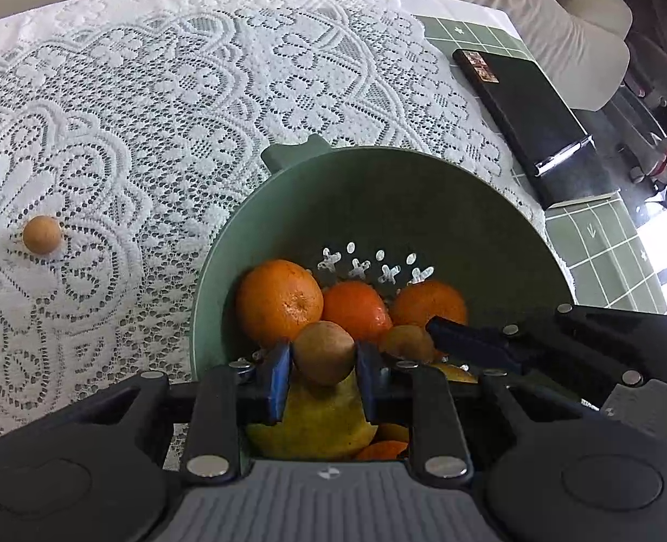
(1) Order the point at (107, 298) and the point at (534, 153) by distance to the camera: which is closest? Use a full sentence.
Solution: When the point at (107, 298) and the point at (534, 153) are compared by distance to the camera, the closer is the point at (107, 298).
(2) Order the point at (101, 21) and the point at (418, 435) by distance to the camera: which is closest? Use a full sentence.
Solution: When the point at (101, 21) and the point at (418, 435) are compared by distance to the camera, the closer is the point at (418, 435).
(3) Order the point at (366, 314) and the point at (496, 384) by distance to the camera: which is closest? Use a full sentence.
Solution: When the point at (366, 314) and the point at (496, 384) are compared by distance to the camera, the closer is the point at (496, 384).
